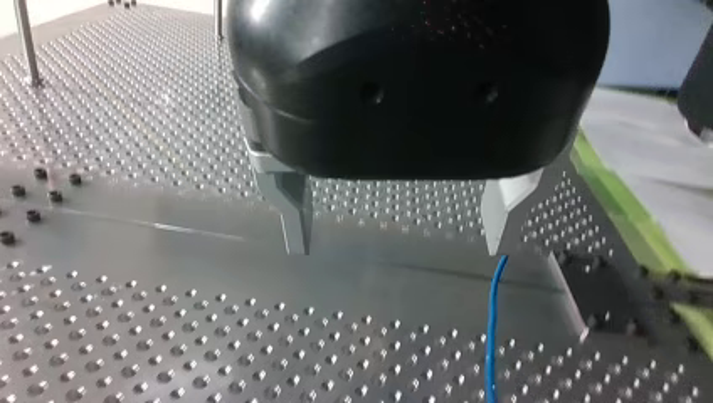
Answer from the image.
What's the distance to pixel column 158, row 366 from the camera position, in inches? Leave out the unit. 11.5
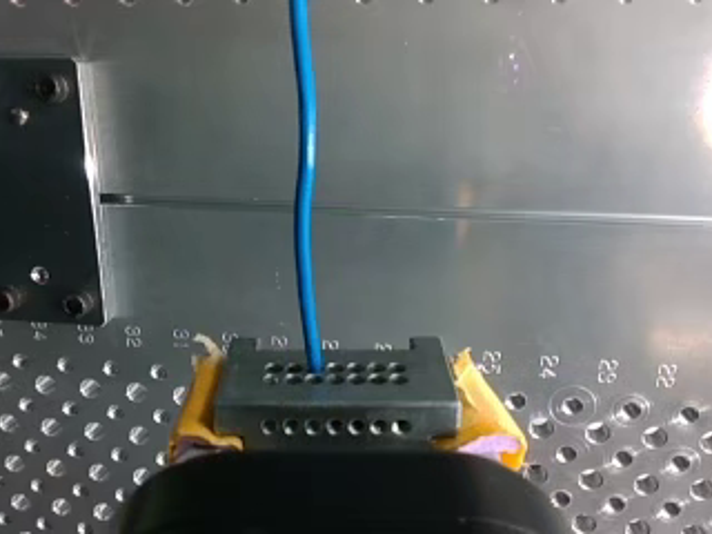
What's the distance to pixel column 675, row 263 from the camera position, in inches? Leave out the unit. 9.1
